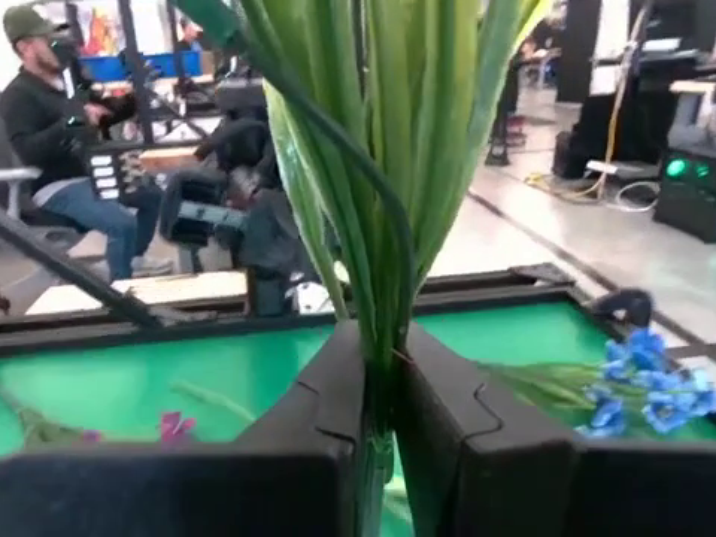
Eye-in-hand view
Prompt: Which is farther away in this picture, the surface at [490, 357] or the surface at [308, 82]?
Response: The surface at [490, 357]

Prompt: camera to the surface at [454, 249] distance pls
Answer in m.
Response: Approx. 2.88 m

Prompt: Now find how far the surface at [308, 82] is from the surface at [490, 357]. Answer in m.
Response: Approx. 0.47 m

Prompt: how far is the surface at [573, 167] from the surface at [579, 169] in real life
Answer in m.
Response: Approx. 0.04 m

